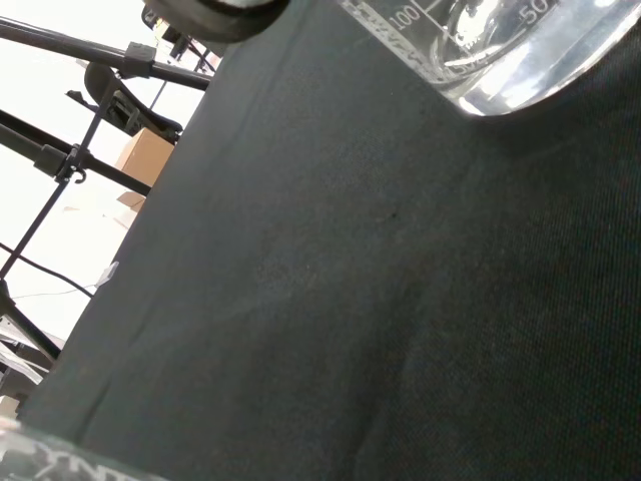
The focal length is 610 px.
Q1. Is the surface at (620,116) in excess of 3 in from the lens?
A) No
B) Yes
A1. B) Yes

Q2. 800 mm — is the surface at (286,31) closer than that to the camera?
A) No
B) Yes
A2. B) Yes

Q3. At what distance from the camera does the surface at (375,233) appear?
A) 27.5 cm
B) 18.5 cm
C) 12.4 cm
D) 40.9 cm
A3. B) 18.5 cm

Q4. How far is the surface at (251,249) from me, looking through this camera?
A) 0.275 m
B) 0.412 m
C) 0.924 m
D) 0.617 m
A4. A) 0.275 m

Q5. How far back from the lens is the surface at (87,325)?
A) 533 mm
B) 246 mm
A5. A) 533 mm

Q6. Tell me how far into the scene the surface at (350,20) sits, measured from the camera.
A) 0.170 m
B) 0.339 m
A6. B) 0.339 m

